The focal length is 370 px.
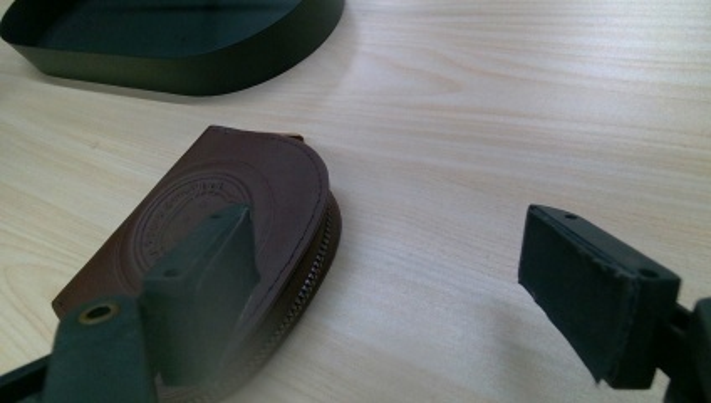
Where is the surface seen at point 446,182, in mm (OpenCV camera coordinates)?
(40, -8, 159)

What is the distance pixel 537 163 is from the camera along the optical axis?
15.4cm

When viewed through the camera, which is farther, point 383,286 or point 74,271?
point 74,271

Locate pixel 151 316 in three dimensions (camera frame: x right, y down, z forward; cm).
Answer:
(-3.6, 2.0, 6.4)

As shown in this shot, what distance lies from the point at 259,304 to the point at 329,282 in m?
0.04

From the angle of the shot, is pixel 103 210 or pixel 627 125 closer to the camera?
pixel 627 125

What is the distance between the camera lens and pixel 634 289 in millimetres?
62

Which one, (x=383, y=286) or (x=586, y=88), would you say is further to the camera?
(x=586, y=88)

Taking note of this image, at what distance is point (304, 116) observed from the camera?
200 millimetres

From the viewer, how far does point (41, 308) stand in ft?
0.56

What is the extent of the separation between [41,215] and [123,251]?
0.348ft

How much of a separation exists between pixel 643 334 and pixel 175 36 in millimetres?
319

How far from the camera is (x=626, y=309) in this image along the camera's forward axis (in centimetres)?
6.4

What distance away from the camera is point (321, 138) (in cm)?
18.8

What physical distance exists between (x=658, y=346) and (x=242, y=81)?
220 millimetres

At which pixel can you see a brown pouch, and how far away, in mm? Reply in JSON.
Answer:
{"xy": [254, 192], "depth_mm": 144}

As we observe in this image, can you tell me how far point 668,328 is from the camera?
63mm

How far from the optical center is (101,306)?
0.204 ft
